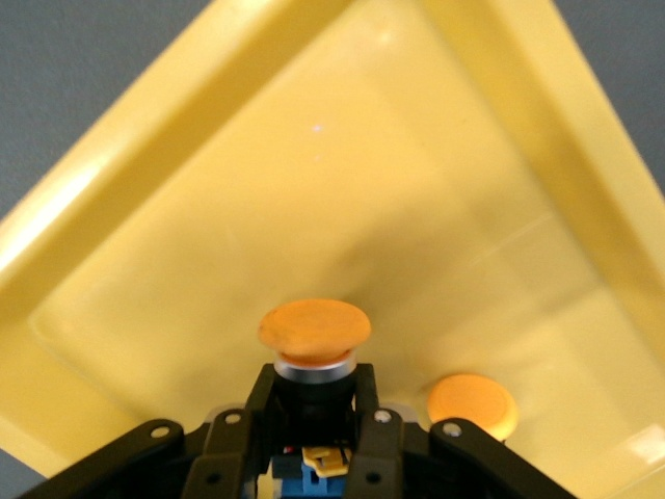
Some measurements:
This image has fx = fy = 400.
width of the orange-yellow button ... 39 mm
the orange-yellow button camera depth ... 139 mm
